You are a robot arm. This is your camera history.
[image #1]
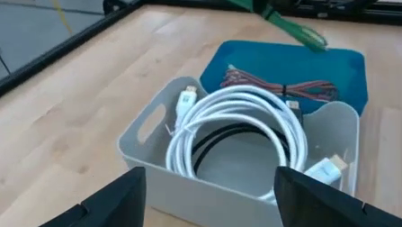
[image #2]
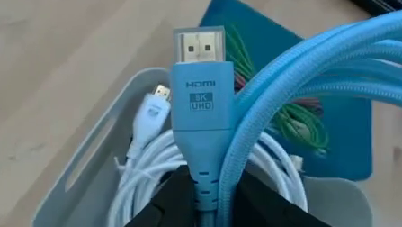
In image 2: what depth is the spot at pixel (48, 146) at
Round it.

23 cm.

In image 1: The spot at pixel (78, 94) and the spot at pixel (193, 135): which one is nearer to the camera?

The spot at pixel (193, 135).

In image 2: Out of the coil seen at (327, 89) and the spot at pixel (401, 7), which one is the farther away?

The spot at pixel (401, 7).

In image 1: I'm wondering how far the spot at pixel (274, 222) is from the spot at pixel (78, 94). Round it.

39 cm.

